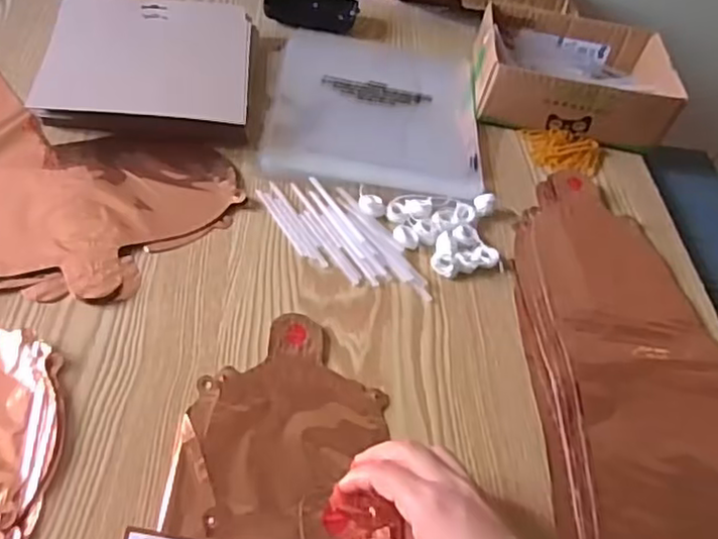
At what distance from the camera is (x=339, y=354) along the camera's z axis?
0.504 meters

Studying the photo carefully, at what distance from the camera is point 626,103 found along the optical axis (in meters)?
0.663

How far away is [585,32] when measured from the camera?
2.445 feet

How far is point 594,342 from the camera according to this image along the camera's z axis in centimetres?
56.0

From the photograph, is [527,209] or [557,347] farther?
[527,209]

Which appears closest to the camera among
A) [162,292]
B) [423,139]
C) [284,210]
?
[162,292]

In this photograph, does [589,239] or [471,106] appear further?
[471,106]

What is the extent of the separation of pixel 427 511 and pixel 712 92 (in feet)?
2.798

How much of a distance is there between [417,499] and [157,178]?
33.7 centimetres

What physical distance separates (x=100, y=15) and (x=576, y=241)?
1.681ft

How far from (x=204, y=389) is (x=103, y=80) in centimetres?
32.4

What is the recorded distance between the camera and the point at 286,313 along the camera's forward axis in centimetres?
51.4

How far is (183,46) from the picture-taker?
2.069 ft

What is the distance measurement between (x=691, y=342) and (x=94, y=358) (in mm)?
459

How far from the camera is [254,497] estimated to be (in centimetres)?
43.1

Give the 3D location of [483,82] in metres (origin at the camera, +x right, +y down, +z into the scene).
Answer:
(0.123, -0.194, 0.677)

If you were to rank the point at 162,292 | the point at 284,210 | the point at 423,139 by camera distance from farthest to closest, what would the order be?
the point at 423,139, the point at 284,210, the point at 162,292

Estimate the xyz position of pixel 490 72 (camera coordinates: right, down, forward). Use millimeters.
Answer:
(128, -199, 662)

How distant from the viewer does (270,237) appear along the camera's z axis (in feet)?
1.817

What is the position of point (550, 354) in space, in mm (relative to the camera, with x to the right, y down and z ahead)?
(138, 59, 542)

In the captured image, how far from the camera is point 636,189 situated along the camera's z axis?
679 millimetres

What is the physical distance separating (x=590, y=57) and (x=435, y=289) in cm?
36.9
